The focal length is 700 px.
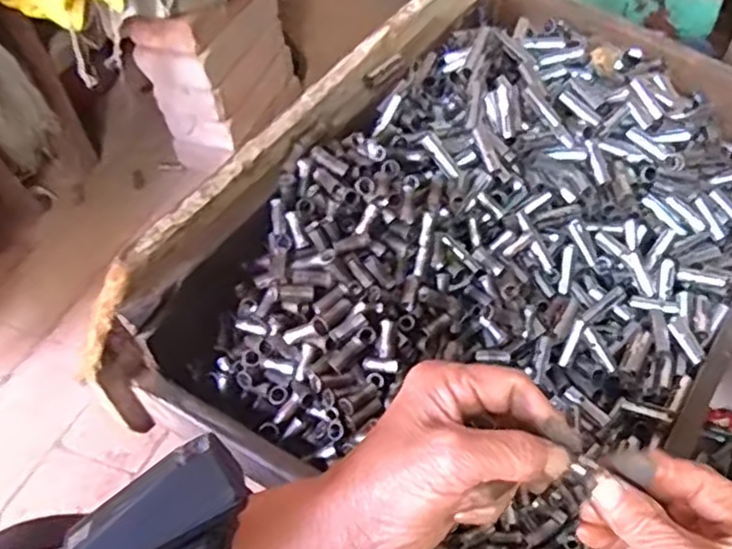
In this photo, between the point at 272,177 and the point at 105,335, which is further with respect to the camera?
the point at 272,177

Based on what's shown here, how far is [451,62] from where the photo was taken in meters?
0.594

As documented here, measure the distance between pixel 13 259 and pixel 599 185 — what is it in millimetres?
926

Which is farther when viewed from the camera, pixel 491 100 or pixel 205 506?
pixel 491 100

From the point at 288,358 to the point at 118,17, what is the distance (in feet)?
2.230

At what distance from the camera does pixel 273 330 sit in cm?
47.8

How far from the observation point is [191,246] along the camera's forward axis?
468 millimetres

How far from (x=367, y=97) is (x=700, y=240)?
0.945 feet

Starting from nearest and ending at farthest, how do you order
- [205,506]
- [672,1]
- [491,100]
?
[205,506] < [491,100] < [672,1]

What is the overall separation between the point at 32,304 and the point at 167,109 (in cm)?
34.6

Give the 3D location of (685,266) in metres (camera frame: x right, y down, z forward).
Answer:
(0.254, -0.007, 0.522)

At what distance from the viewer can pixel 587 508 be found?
0.311 metres

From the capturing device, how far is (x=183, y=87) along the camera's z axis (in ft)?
3.633

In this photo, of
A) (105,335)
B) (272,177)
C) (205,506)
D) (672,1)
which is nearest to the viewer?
(205,506)

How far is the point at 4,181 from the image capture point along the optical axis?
120.8 cm

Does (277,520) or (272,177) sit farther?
(272,177)

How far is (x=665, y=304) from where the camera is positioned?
510 mm

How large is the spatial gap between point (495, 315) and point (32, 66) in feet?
3.055

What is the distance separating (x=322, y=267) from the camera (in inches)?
18.81

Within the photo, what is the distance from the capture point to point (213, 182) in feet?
1.564

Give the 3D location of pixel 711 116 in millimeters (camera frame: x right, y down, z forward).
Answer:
(303, -138, 584)

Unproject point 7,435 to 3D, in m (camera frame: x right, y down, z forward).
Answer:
(-0.456, 0.215, 0.981)

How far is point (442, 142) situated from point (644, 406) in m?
0.246
